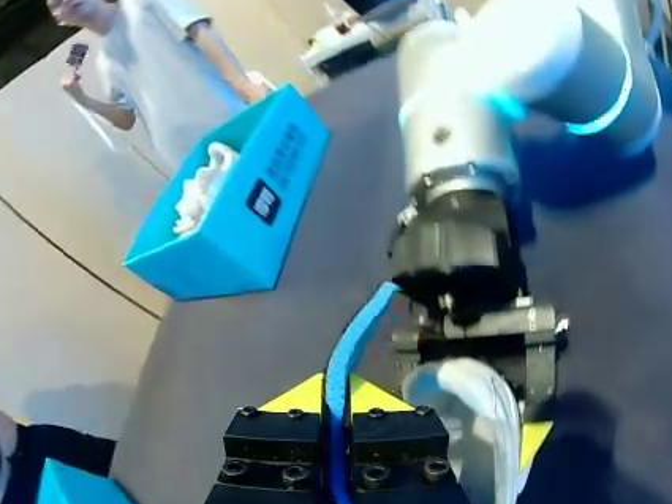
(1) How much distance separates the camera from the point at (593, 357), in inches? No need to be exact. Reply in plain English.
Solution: Approximately 8in.
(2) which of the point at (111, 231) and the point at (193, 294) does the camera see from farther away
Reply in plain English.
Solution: The point at (111, 231).
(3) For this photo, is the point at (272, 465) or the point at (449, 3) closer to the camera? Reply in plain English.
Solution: The nearer one is the point at (272, 465).
